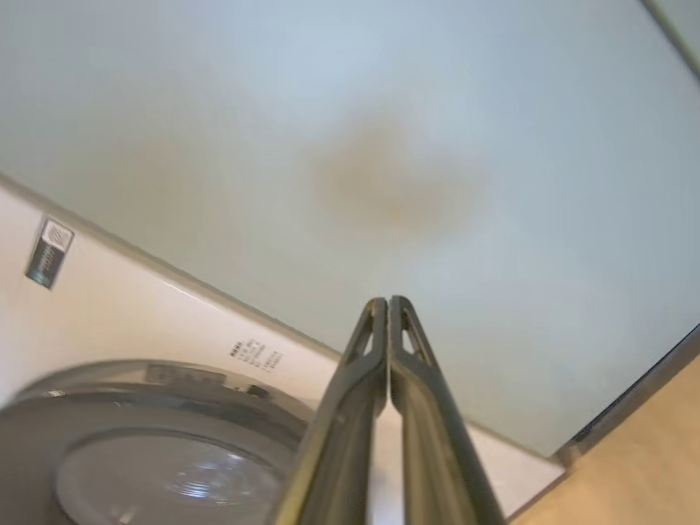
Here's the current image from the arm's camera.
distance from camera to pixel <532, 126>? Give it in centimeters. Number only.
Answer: 30
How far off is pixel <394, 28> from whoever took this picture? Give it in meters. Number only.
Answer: 0.27
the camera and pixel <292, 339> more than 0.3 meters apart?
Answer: Yes
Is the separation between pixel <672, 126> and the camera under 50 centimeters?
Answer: Yes
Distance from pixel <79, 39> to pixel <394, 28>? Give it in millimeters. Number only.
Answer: 231
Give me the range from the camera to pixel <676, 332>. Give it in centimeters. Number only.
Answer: 40
